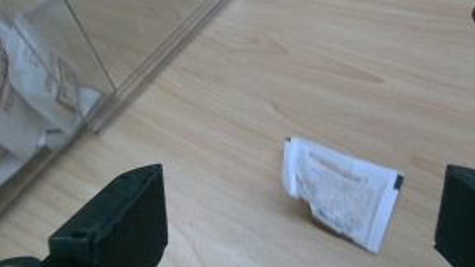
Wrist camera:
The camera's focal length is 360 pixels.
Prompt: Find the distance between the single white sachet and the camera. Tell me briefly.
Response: The estimated depth of the single white sachet from the camera is 0.190m.

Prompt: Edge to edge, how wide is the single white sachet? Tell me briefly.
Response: The single white sachet is approximately 0.059m in width.

